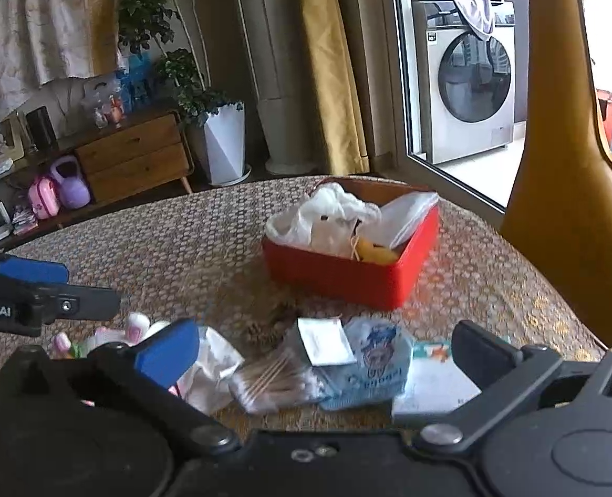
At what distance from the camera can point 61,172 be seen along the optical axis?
160.6cm

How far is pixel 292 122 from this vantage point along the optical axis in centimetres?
176.2

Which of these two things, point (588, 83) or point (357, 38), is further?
point (357, 38)

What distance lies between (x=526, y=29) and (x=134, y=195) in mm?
2269

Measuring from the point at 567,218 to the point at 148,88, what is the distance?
1865 millimetres

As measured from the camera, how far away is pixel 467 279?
0.440 m

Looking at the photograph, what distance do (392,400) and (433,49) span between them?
5.290 ft

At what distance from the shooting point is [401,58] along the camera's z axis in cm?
140.7

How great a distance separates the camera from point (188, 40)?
1.539m

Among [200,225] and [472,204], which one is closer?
[200,225]

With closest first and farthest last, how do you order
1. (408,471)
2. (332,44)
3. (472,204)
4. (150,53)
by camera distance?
(408,471)
(472,204)
(332,44)
(150,53)

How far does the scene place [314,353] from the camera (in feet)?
1.126

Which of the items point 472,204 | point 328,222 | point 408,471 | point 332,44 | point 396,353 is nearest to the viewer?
point 408,471

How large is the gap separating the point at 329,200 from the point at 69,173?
167.7 cm

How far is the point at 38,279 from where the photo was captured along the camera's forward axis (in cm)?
22.6

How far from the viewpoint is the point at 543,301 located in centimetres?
38.0

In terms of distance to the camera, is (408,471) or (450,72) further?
(450,72)

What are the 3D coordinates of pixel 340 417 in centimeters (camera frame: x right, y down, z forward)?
(2.9, 15.2, 32.6)

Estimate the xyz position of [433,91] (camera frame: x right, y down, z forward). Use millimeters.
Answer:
(573, -712, 1602)

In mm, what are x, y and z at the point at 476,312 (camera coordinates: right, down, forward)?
(185, 72, 394)

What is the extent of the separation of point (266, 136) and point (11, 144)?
4.662 ft

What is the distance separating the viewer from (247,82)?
1789mm

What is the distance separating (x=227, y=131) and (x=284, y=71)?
0.389 meters
